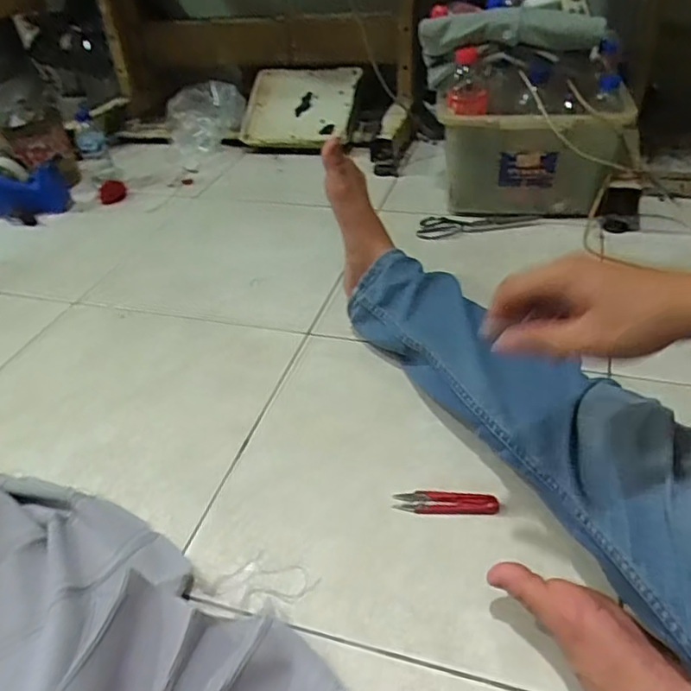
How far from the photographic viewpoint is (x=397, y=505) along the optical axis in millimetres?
605

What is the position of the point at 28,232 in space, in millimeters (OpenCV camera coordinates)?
(-647, -231, 1211)

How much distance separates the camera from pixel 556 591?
1.515ft

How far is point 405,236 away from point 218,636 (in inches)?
29.43

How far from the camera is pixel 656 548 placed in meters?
0.436

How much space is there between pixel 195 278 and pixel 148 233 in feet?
0.811

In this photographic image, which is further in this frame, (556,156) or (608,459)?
(556,156)

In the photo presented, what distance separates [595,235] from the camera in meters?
0.997

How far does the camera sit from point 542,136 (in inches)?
36.89

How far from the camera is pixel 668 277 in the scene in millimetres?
383

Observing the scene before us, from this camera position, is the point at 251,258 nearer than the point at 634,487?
No

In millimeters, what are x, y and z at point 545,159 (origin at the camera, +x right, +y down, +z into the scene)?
(330, -307, 977)

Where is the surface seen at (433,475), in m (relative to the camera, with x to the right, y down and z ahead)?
(0.094, 0.139, 0.632)

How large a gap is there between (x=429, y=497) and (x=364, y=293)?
308mm

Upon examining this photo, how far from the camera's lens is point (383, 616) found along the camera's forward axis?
522 mm

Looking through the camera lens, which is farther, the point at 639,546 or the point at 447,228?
the point at 447,228

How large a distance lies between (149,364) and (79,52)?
130.3 cm

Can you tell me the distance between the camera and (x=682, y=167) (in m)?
1.103

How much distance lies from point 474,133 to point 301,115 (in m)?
0.603

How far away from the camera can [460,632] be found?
1.658 ft

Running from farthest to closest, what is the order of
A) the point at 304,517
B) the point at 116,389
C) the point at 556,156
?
the point at 556,156, the point at 116,389, the point at 304,517

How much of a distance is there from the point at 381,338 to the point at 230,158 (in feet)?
2.769

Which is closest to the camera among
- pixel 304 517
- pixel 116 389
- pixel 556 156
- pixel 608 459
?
pixel 608 459
